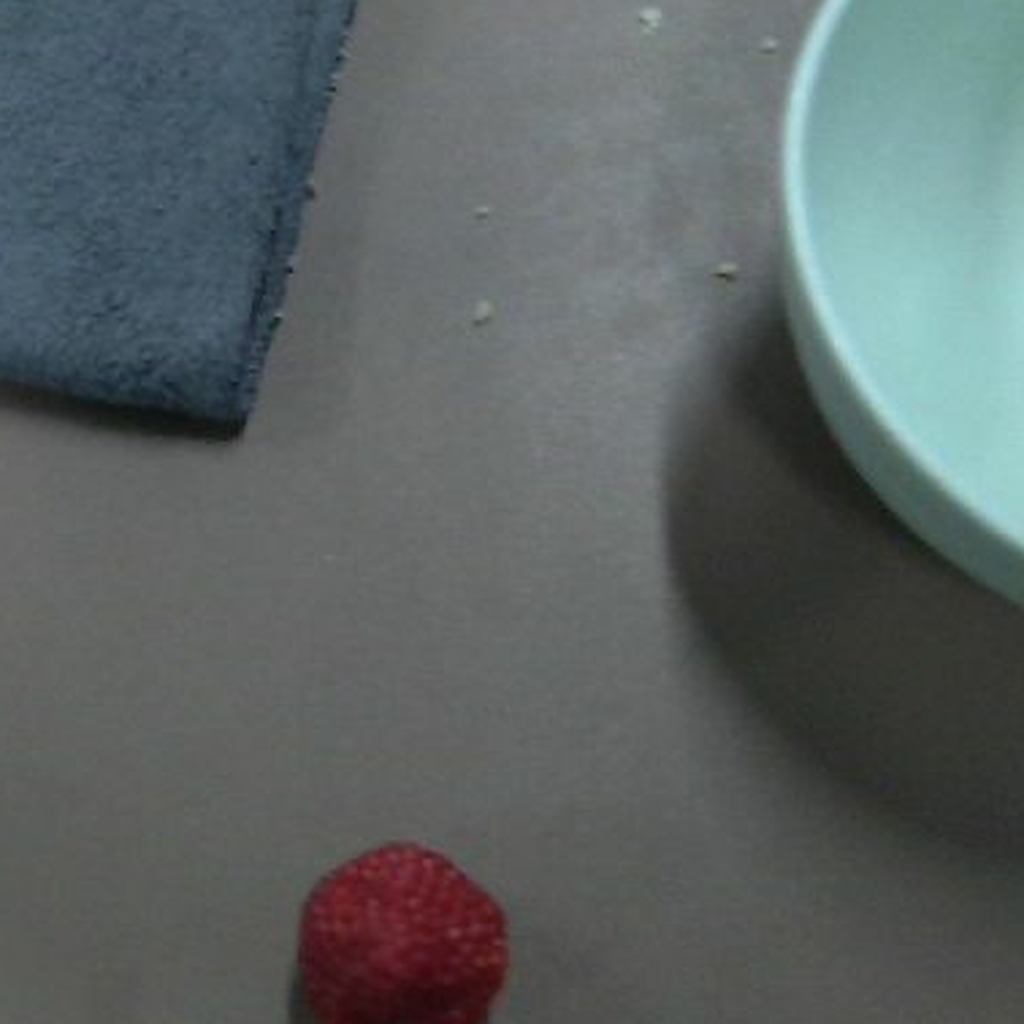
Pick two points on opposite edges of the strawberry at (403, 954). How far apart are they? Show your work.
Real size ≈ 3.1 cm
Edge pixels: (305, 905), (491, 998)
Size in pixels = √((491 - 305)² + (998 - 905)²) = 208 px
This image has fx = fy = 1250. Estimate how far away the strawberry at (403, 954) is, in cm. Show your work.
Distance from the camera = focal length · real size / size in pixels = 1250 · 3.1 / 208 = 18.6 cm
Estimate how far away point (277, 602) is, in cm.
22.6
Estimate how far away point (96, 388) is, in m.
0.231
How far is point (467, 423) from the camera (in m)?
0.233
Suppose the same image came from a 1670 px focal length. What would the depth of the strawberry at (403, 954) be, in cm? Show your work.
Distance from the camera = focal length · real size / size in pixels = 1670 · 3.1 / 208 = 24.9 cm
